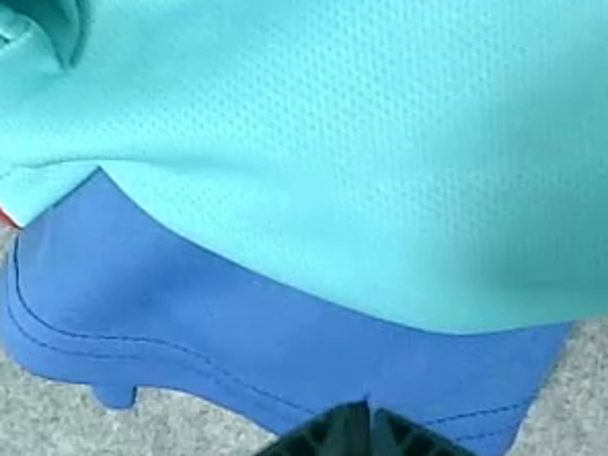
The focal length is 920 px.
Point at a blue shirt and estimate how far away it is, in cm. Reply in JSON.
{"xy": [226, 319], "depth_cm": 19.3}
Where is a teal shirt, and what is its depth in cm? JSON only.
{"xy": [450, 42], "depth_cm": 14.0}
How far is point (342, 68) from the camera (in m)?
0.144
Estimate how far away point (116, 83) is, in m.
0.161
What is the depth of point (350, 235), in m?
0.156
